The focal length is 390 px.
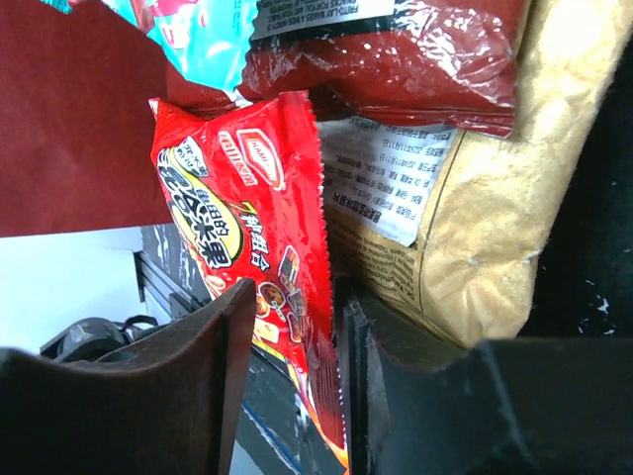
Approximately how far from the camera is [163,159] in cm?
14.4

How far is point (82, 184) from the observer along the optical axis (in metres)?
0.268

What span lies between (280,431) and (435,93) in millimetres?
305

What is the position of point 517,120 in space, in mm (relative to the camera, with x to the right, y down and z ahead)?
(41, -25, 79)

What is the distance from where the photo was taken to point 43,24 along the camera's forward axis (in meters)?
0.226

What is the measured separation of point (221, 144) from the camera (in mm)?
117

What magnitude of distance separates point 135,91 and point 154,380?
264mm

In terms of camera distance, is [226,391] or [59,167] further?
[59,167]

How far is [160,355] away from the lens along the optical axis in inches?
2.94

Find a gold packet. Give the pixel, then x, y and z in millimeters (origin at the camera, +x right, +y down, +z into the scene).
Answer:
(495,198), at (38, -9, 83)

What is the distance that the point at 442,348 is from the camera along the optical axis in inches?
3.12

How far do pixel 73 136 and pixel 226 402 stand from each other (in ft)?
0.747

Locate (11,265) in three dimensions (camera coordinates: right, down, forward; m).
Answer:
(-0.468, 0.037, 0.588)

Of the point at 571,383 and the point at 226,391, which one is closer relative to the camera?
the point at 571,383

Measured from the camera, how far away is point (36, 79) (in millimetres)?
230

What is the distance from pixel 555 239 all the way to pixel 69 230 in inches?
11.70

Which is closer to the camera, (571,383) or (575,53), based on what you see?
(571,383)

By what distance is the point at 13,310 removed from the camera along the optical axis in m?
0.600

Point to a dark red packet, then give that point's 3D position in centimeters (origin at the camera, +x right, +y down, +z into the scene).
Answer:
(396, 59), at (1.7, -3.9, 8.2)
